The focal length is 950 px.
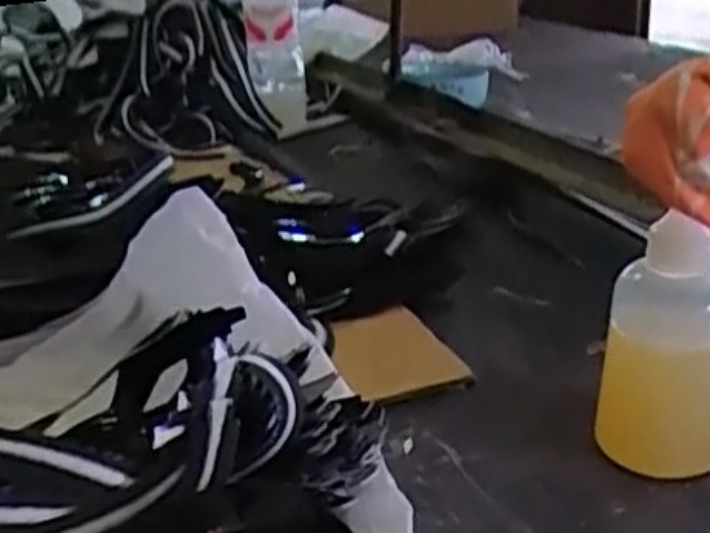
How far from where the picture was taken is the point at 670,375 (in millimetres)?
439

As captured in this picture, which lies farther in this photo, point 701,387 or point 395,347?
point 395,347

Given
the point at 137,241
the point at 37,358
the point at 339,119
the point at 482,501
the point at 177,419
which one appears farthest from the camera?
the point at 339,119

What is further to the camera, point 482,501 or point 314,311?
point 314,311

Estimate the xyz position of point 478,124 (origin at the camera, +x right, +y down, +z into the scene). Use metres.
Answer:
(0.124, -0.144, 0.960)

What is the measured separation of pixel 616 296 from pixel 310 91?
0.70 metres

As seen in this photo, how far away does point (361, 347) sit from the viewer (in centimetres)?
59.2

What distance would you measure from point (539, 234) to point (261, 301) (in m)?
0.32

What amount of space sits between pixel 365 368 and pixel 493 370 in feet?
0.25

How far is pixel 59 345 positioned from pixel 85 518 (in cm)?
23.0

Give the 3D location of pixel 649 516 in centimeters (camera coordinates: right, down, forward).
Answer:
(13.2, 11.2, 42.4)

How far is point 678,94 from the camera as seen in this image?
0.39 m

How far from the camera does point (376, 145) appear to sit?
3.251ft

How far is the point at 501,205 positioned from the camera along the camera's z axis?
789mm

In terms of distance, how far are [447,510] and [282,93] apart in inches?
27.42

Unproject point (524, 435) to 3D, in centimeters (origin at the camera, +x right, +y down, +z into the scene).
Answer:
(8.8, 8.7, 49.2)

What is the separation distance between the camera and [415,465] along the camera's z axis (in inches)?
18.45

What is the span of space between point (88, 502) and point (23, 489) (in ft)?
0.09

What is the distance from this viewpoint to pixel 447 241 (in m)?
0.73

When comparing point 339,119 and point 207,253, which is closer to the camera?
point 207,253

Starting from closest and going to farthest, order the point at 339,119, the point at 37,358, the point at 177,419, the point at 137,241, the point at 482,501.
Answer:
the point at 177,419, the point at 482,501, the point at 137,241, the point at 37,358, the point at 339,119

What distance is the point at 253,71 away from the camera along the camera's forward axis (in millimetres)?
1031

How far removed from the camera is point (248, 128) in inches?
37.64
